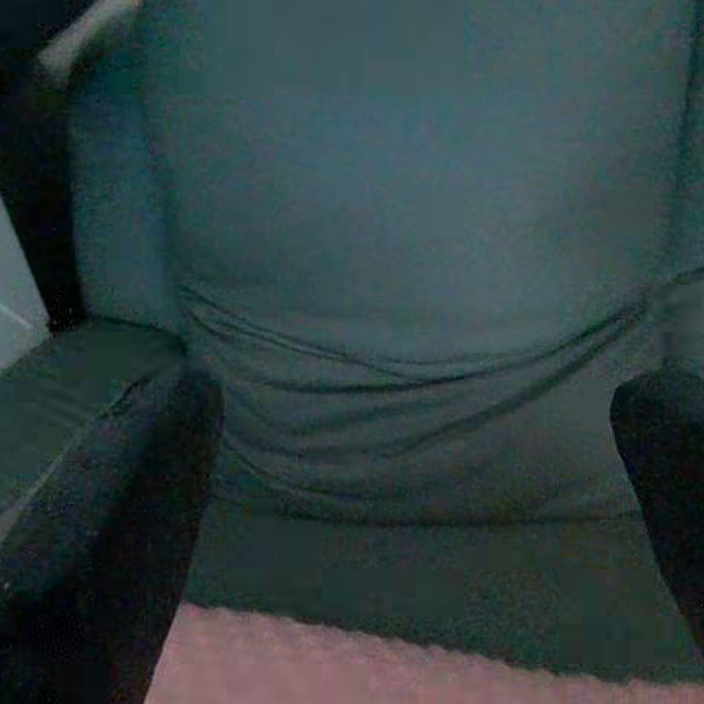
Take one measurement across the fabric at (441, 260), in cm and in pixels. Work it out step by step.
Real size ~ 46.2 cm
Edge pixels: (177, 260), (658, 260)
Apparent size = 658 - 177 = 481 px
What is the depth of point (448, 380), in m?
0.55
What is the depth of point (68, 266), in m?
0.72
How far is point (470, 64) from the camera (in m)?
0.48
